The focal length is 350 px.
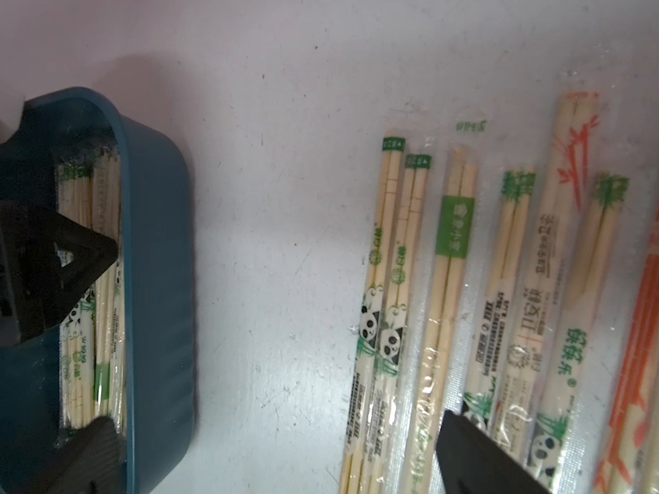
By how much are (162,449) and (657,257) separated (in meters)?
0.247

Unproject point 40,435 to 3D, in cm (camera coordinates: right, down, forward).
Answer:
(-23.2, 14.1, 25.9)

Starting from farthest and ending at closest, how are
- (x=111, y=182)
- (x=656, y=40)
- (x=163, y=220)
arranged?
(x=111, y=182) > (x=163, y=220) > (x=656, y=40)

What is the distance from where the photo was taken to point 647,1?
0.510ft

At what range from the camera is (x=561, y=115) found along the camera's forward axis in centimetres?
16.5

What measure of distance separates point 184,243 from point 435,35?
0.585 feet

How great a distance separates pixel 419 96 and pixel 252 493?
238 mm

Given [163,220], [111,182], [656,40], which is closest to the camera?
[656,40]

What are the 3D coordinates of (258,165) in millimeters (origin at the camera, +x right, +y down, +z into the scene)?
(-45, -47, 213)

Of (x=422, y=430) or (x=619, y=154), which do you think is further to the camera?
(x=422, y=430)

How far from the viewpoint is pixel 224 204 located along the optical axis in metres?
0.221

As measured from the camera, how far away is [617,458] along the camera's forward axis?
0.161 meters

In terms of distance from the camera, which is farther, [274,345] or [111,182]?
[111,182]

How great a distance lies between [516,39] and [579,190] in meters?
0.069

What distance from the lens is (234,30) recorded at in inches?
8.53

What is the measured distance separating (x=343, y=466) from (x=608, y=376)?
0.129 meters

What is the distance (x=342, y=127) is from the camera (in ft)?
0.643

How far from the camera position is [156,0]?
0.238 m

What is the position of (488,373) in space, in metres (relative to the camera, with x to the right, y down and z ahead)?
(0.072, 0.054, 0.176)

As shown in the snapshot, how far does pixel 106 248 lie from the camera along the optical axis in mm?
235

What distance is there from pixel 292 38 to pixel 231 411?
219mm

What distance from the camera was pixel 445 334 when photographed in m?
0.182
